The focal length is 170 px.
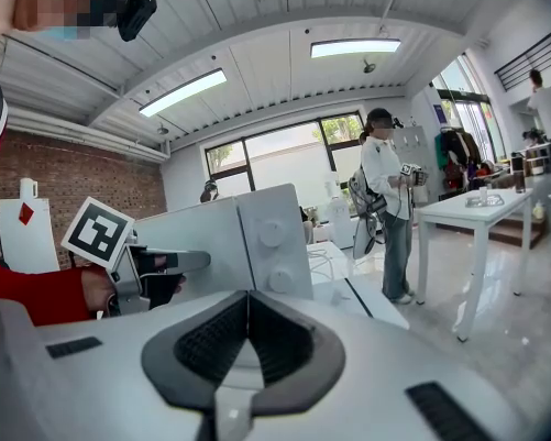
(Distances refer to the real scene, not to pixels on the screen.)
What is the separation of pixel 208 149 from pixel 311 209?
2.62 metres

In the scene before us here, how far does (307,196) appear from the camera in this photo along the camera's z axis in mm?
3371

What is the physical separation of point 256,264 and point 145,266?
0.538ft

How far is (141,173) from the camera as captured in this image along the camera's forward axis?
2.63m

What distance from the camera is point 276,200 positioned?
0.823 ft

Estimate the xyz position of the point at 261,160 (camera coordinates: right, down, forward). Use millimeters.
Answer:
(-279, -1267, 3340)

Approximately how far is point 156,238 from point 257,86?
2885mm

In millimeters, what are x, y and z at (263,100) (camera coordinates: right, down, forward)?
(-158, -2189, 2621)

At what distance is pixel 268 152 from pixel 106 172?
122.03 inches

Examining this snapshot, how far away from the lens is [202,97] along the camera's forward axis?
205.6 centimetres

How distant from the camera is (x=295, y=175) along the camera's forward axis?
334.2 cm

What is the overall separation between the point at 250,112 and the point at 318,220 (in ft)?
8.37

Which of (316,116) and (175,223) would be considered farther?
(316,116)

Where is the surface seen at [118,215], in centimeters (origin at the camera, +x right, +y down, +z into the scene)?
(-17.9, -0.4, 14.1)

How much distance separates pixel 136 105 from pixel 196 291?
290.3cm

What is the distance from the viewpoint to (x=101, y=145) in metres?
1.68

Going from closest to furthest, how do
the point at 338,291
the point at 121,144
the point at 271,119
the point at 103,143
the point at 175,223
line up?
the point at 175,223 < the point at 338,291 < the point at 103,143 < the point at 121,144 < the point at 271,119

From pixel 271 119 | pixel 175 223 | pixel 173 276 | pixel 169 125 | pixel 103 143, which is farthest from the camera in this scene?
pixel 271 119

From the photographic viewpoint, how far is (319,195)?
11.017 feet

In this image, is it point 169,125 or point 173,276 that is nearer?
point 173,276

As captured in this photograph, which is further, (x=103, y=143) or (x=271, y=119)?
(x=271, y=119)

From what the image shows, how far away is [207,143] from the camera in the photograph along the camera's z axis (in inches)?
124.24

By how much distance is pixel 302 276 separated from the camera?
0.869 ft
